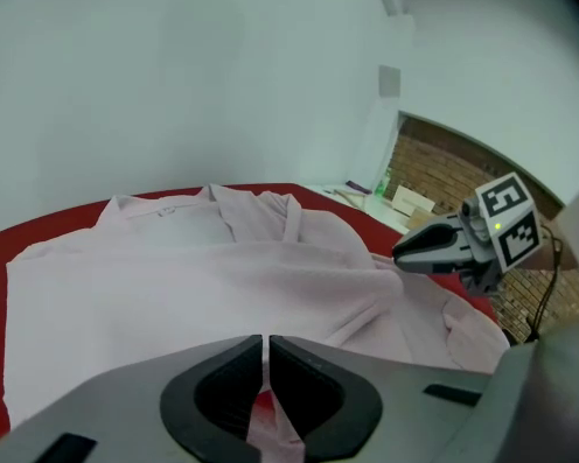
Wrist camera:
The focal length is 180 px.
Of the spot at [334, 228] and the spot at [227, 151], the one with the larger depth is the spot at [227, 151].
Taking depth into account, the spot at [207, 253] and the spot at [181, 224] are 0.089 metres apart.
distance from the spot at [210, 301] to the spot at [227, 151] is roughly 0.436 metres
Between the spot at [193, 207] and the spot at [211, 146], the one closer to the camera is the spot at [193, 207].
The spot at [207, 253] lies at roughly 0.183 metres from the camera.
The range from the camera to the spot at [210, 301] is 0.135 metres.
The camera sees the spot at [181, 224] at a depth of 0.231 metres.
